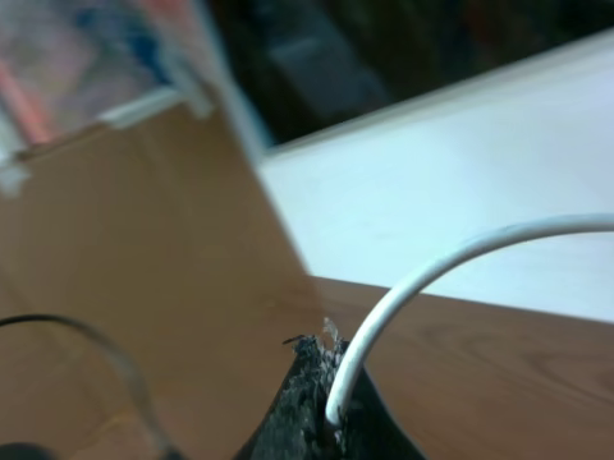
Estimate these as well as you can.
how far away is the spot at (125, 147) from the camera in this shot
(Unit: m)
0.956 metres
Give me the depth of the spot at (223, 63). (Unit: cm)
107.7 centimetres
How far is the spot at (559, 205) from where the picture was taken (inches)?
21.5 inches
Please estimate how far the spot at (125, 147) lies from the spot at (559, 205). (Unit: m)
0.872 metres
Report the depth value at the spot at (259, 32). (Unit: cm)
97.4 centimetres
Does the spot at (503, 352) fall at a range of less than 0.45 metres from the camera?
no
